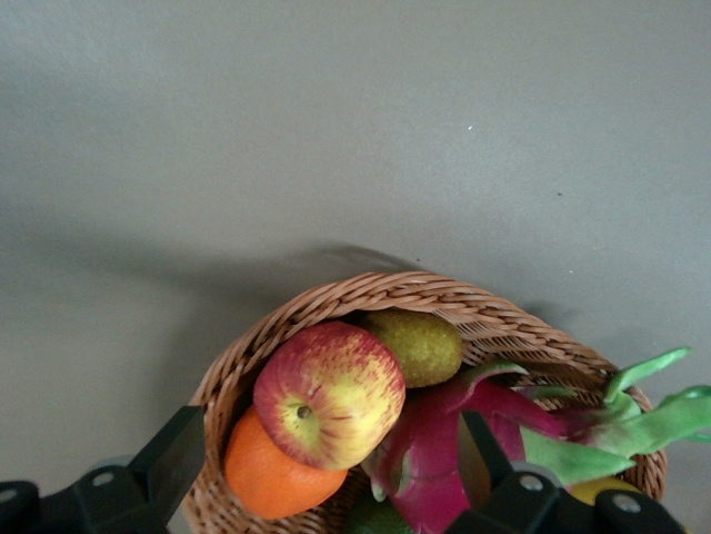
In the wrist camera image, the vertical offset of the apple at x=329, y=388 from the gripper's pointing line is 0.3 inches up.
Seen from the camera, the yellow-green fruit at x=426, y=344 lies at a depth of 9.6 inches.
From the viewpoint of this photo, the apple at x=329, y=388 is 7.5 inches away.
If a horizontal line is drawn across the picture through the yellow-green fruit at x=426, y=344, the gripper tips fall below it.
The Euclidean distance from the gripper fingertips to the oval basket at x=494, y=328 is 5.5 inches.
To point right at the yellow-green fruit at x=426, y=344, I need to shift 1.9 inches right and 0.6 inches up.
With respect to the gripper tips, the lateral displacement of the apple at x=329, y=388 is 0.1 inches left.
